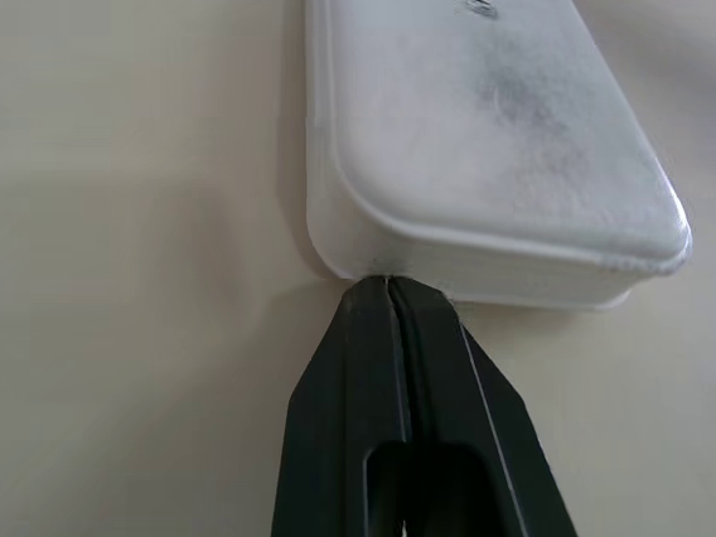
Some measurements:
Could you estimate how far the spot at (367, 3) is from the camera?

about 11.2 cm

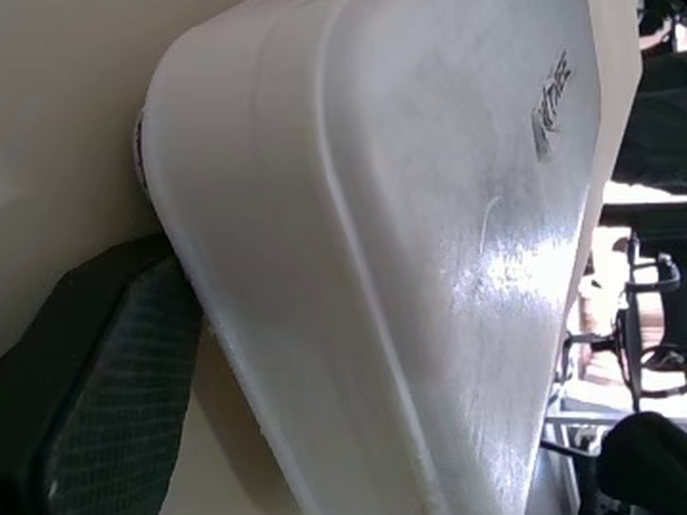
Could you estimate how far the spot at (171, 299) is from the camera?

about 8.2 cm

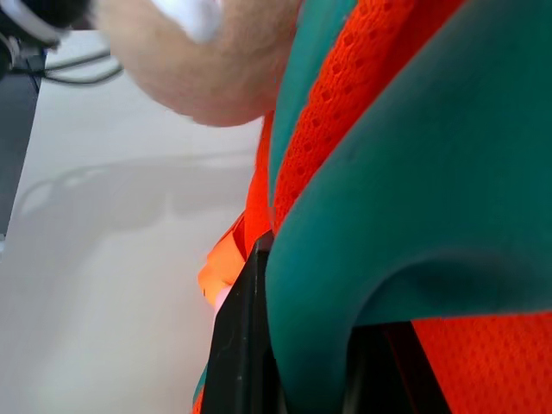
Could you estimate how far the spot at (98, 235) is from the camera?

about 28.2 cm

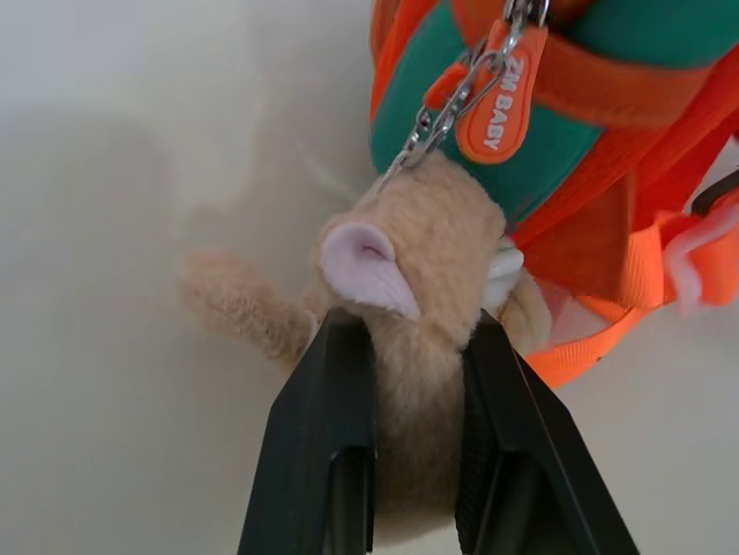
Could you estimate how far the spot at (387, 342) is from the camera?

about 6.8 cm

